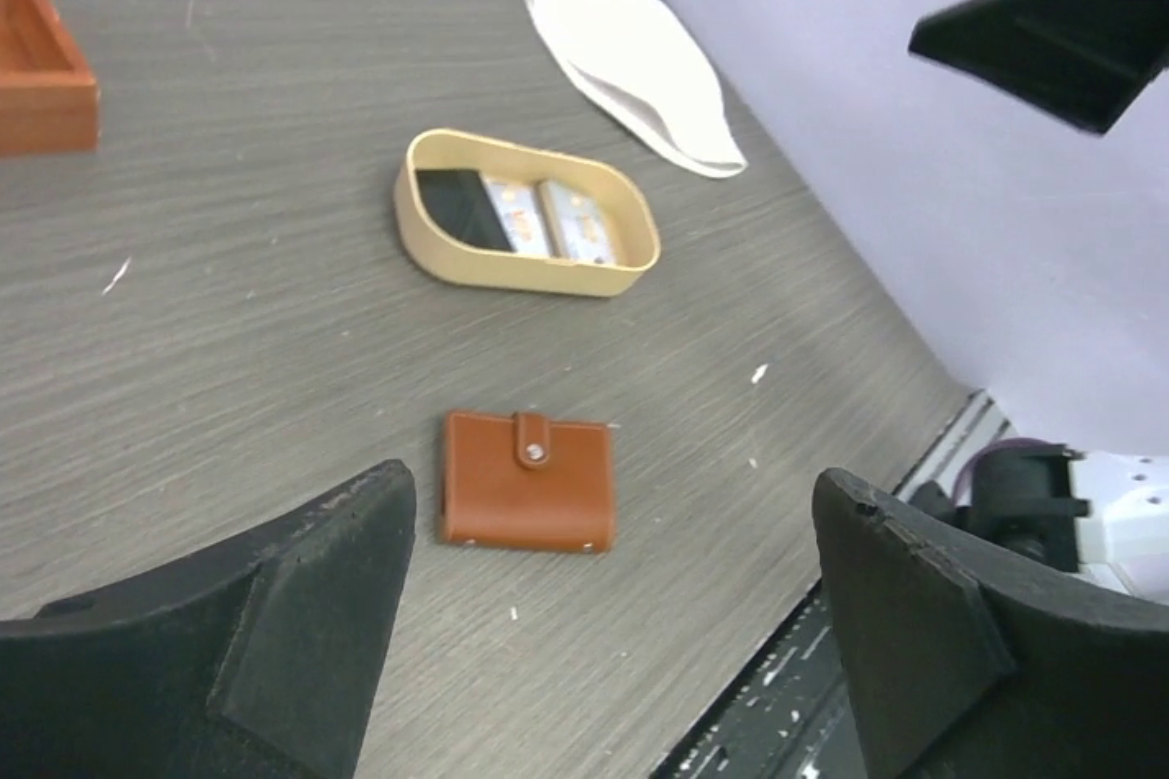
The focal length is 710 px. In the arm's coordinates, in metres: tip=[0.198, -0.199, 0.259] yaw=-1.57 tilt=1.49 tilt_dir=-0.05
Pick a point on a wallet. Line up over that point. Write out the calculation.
Wallet: pixel (528, 463)
Where the gripper would land: (339, 690)
Error right in the image ≈ 0.073 m
Error up in the image ≈ 0.127 m
Image right, in the arm's axes = (cos(yaw), sin(yaw)) = (cos(-1.57), sin(-1.57)) = (0.001, -1.000)
Image up, in the arm's axes = (-sin(yaw), cos(yaw)) = (1.000, 0.001)
Move = error right × image right + error up × image up = 0.073 × (0.001, -1.000) + 0.127 × (1.000, 0.001) = (0.127, -0.073) m
Target = tip + move = (0.198, -0.199) + (0.127, -0.073) = (0.325, -0.272) m
Length of the move = √(0.127² + (-0.073)²) = 0.146 m
Lined up before the move (within 0.02 m)? 0.146 ≥ 0.02, so no
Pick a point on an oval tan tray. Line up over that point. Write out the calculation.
Oval tan tray: pixel (446, 148)
Where the gripper would land: (339, 690)
Error right in the image ≈ -0.014 m (measured parallel to the ground, though from here the point appears right of the landing spot)
Error up in the image ≈ 0.338 m
Image right, in the arm's axes = (cos(yaw), sin(yaw)) = (cos(-1.57), sin(-1.57)) = (0.001, -1.000)
Image up, in the arm's axes = (-sin(yaw), cos(yaw)) = (1.000, 0.001)
Move = error right × image right + error up × image up = -0.014 × (0.001, -1.000) + 0.338 × (1.000, 0.001) = (0.338, 0.014) m
Target = tip + move = (0.198, -0.199) + (0.338, 0.014) = (0.536, -0.185) m
Length of the move = √(0.338² + 0.014²) = 0.338 m
Lined up before the move (within 0.02 m)? 0.338 ≥ 0.02, so no
